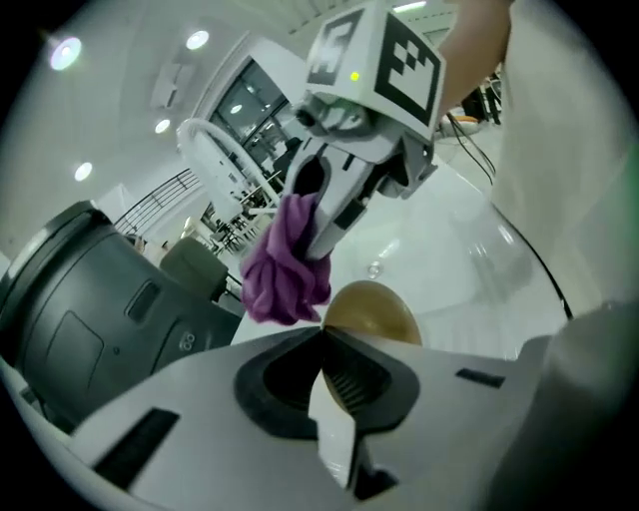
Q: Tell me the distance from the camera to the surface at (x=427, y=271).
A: 17.9 cm
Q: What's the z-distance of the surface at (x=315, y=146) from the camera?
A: 11.7 cm
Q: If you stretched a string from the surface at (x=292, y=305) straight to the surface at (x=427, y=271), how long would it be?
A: 18.1 cm
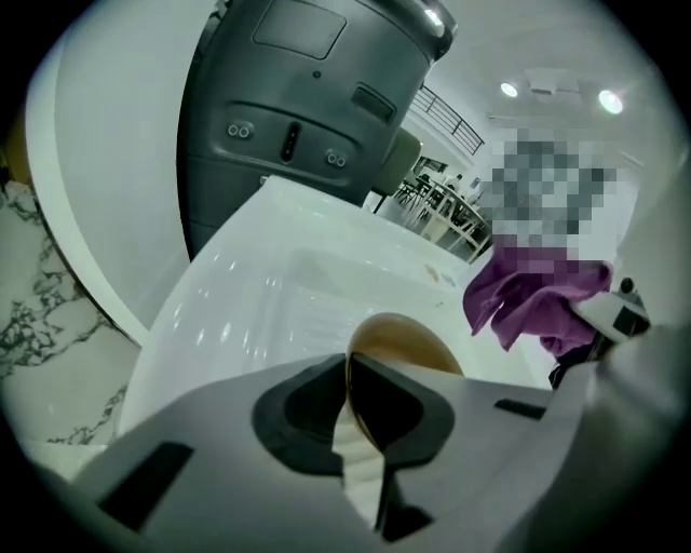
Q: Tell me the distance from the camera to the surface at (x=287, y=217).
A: 17.6 cm
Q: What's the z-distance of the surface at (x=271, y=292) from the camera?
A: 11.9 cm
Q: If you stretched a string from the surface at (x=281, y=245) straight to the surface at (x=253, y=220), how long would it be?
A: 3.8 cm
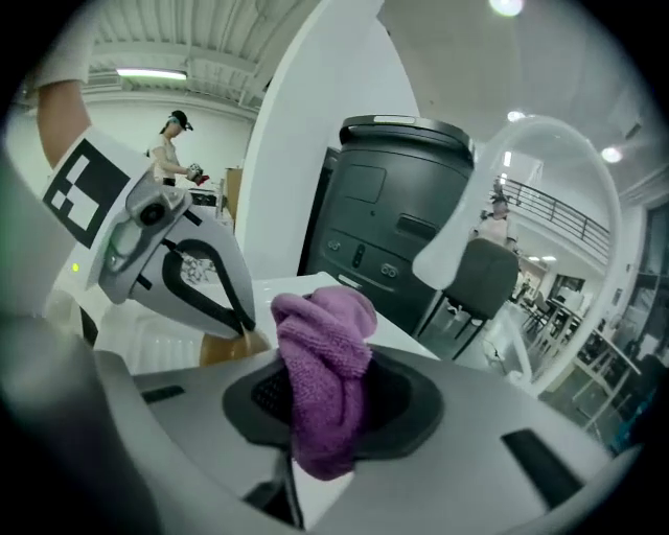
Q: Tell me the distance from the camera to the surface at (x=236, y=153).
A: 202.6 cm
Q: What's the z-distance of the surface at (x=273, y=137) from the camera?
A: 38.6 cm
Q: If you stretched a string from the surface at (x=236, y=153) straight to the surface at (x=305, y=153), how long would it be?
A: 260.7 cm
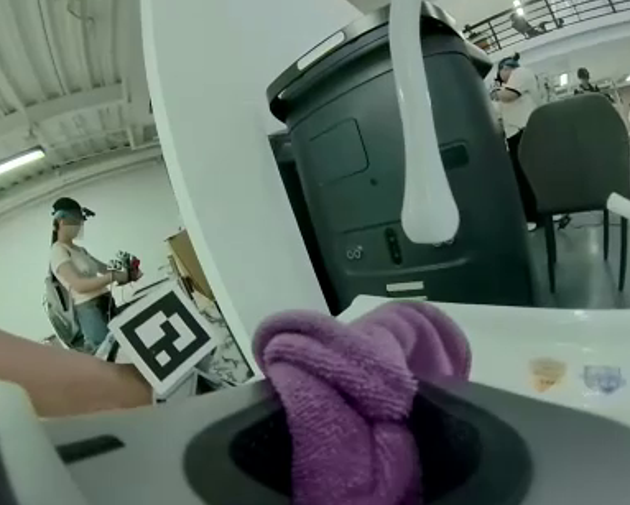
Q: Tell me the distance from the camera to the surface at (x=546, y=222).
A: 80.9 cm
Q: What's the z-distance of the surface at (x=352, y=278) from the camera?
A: 64.9 cm
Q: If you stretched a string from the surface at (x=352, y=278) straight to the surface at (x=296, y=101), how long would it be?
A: 48.0 cm
